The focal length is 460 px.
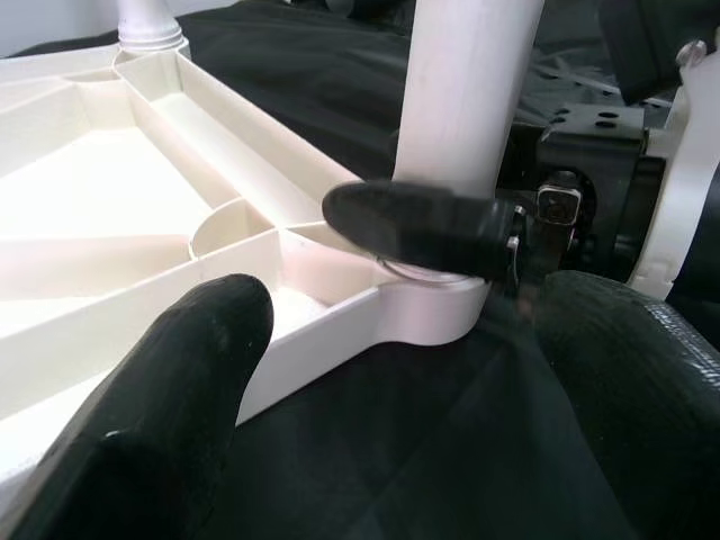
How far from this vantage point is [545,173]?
0.466ft

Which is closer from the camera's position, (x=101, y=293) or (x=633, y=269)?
(x=633, y=269)

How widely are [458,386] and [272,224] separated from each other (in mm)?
103

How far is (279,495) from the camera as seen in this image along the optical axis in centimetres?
15.8

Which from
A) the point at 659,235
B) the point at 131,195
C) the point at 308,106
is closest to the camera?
the point at 659,235

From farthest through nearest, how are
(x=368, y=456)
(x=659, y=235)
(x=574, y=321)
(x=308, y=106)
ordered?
1. (x=308, y=106)
2. (x=368, y=456)
3. (x=659, y=235)
4. (x=574, y=321)

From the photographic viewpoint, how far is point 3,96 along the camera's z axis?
0.879 feet

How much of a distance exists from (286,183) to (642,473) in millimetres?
221

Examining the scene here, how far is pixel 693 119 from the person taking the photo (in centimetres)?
11.1

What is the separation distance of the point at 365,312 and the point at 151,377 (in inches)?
4.55

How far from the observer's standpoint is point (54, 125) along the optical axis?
276 mm

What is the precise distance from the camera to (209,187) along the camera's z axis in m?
0.241

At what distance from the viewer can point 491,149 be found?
0.481 feet

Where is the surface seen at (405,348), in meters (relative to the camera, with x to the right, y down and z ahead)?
(0.018, 0.034, 0.207)

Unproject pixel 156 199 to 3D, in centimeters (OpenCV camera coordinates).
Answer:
(-11.3, -4.0, 24.8)

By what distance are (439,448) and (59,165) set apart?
0.266m

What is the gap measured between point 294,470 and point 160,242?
104 mm

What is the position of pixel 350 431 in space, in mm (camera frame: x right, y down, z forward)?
(-6, 62, 177)

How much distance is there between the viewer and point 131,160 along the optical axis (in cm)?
28.1

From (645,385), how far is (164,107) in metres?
0.342

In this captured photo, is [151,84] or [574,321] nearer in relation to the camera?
[574,321]

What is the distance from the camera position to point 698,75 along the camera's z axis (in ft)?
0.348

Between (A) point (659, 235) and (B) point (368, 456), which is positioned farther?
(B) point (368, 456)
